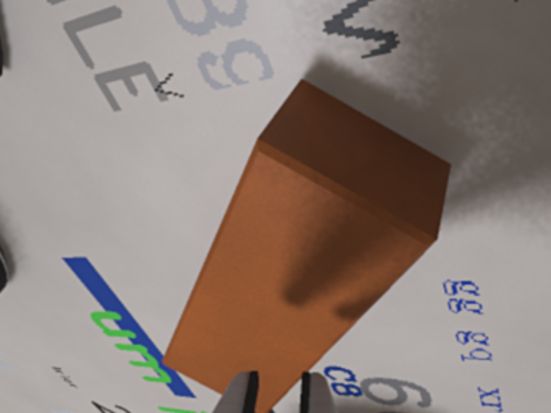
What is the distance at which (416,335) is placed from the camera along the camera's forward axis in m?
0.155

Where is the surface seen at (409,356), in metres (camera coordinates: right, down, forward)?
(0.046, 0.051, 0.163)

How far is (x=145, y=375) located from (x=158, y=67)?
17.2 centimetres

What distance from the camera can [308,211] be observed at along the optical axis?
0.098 m

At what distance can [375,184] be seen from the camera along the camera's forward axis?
96mm

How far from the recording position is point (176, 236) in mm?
166

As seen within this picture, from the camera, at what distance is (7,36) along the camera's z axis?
137 millimetres

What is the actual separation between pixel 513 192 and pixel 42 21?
0.123 metres

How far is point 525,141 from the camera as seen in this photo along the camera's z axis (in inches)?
4.01

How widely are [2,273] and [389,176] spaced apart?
180mm

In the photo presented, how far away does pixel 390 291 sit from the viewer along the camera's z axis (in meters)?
0.146

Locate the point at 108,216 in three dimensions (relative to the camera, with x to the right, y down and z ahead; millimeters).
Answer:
(-56, 3, 173)

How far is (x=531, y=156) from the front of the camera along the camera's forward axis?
0.339 ft
